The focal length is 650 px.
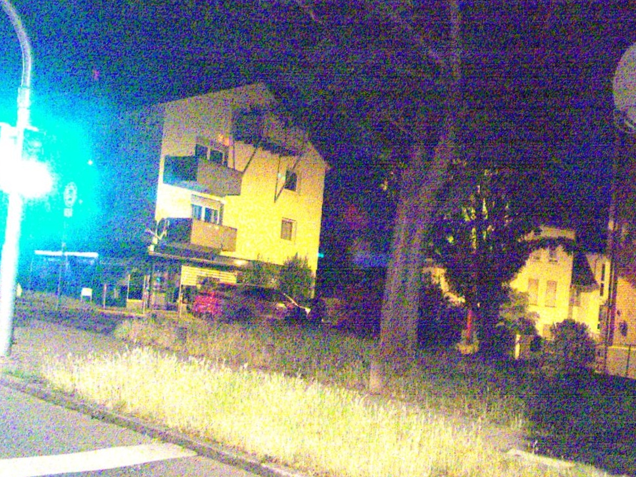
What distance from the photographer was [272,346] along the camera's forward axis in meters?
13.1

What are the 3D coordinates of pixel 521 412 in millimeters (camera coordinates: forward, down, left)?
(8800, 2379, -2897)

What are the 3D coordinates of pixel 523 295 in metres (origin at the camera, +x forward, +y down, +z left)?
(37.33, 3.21, -12.20)

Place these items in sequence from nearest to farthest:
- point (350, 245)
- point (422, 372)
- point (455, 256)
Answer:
point (422, 372) → point (455, 256) → point (350, 245)

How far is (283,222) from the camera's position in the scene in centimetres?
3728

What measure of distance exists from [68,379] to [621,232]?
18.4 m

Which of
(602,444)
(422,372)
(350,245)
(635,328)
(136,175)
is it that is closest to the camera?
(602,444)

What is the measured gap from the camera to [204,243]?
1243 inches

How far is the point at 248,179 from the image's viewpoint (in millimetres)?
35370

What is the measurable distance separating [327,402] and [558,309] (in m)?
35.9

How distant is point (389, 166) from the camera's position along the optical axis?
77.9 feet

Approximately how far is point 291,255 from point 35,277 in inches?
519

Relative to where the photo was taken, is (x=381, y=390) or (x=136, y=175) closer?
(x=381, y=390)

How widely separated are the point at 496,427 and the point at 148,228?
25861 millimetres

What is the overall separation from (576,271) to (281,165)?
2029cm

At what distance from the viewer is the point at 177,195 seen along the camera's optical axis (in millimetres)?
32242

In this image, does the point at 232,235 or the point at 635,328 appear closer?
the point at 635,328

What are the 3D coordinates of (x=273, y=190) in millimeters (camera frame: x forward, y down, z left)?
(36661, -2452, 2232)

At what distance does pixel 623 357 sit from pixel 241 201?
21201 millimetres

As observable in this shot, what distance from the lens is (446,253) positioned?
21.6m

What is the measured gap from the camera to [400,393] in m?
9.68

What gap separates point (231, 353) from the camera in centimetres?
1214

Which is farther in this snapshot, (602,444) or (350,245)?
(350,245)
